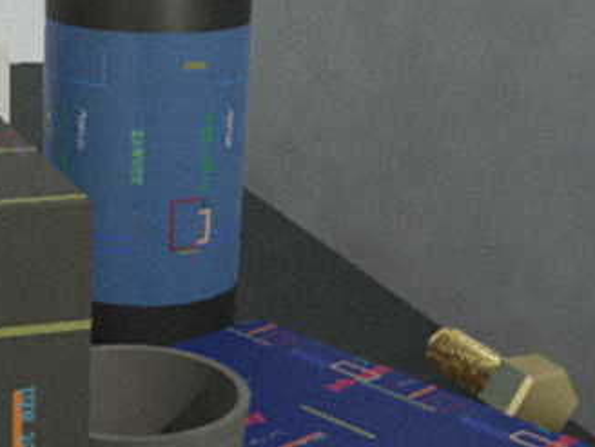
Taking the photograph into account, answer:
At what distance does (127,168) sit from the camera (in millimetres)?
601

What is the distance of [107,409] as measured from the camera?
0.431 metres

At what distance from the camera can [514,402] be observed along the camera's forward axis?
23.50 inches

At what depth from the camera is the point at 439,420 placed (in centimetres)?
55.0

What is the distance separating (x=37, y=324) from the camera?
0.997ft

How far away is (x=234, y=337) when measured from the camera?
61.7cm
